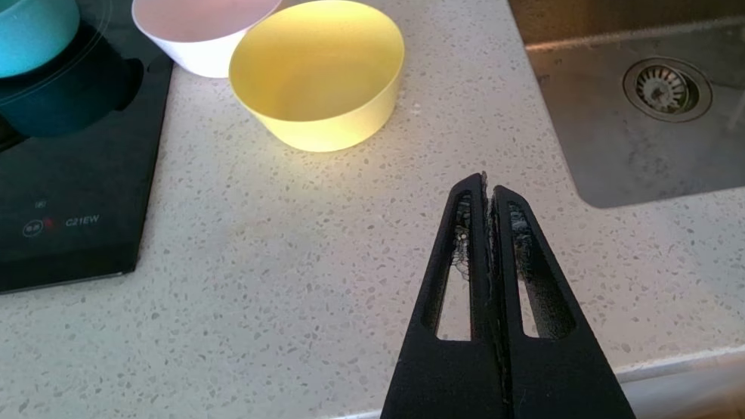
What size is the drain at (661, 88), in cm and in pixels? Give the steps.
Real span ≈ 11.4 cm
Endpoints: (624, 80), (711, 99)
Apparent span = sqrt((711 - 624)^2 + (99 - 80)^2) = 89 px
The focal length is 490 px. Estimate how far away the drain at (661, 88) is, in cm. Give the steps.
Depth = focal length * real span / apparent span = 490 * 11.4 / 89 = 62.8 cm
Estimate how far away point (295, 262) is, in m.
0.311
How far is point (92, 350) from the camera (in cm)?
28.7
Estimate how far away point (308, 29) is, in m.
0.376
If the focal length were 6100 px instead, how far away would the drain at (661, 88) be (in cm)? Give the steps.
Depth = focal length * real span / apparent span = 6100 * 11.4 / 89 = 781.3 cm
